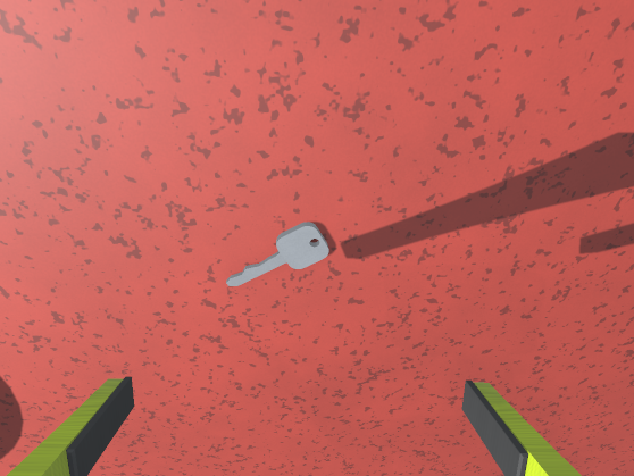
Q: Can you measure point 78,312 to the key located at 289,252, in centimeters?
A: roughly 10.0 centimeters
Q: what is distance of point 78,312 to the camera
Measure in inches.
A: roughly 6.4 inches
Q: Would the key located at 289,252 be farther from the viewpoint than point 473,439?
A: no
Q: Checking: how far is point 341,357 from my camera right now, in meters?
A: roughly 0.196 meters
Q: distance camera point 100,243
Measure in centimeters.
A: roughly 14.5 centimeters
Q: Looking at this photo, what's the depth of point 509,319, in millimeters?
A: roughly 191 millimeters
